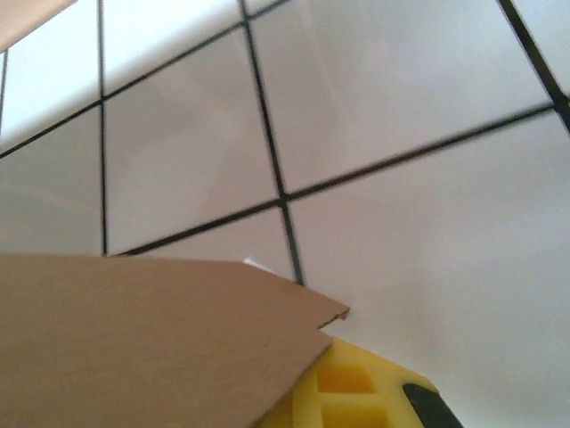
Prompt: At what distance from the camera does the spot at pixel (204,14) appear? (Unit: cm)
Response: 19.0

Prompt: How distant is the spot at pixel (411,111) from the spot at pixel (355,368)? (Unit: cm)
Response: 9.9

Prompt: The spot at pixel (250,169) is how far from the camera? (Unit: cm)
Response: 15.4

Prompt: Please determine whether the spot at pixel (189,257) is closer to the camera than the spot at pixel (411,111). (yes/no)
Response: no

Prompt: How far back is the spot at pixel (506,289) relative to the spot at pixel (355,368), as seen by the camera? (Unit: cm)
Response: 3.7

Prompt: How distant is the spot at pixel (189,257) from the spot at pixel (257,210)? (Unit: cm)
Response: 3.8

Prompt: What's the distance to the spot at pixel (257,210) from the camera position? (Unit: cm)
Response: 14.8

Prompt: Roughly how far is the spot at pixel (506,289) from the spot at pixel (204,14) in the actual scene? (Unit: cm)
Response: 19.2

